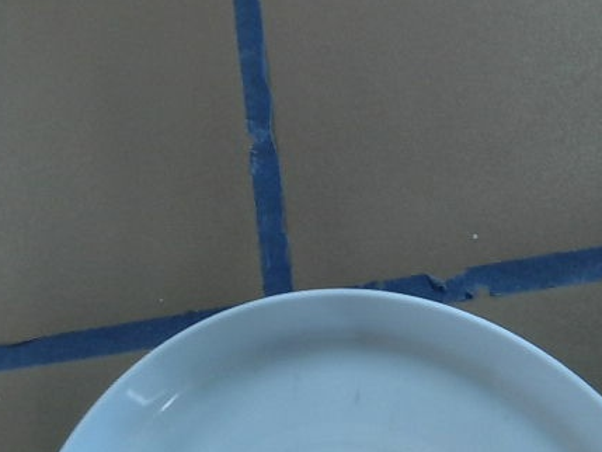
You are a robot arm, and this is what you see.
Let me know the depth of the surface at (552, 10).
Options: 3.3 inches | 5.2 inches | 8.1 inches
8.1 inches
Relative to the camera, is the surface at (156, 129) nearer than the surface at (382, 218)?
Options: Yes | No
No
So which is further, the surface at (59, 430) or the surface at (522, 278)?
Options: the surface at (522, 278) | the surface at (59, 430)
the surface at (59, 430)
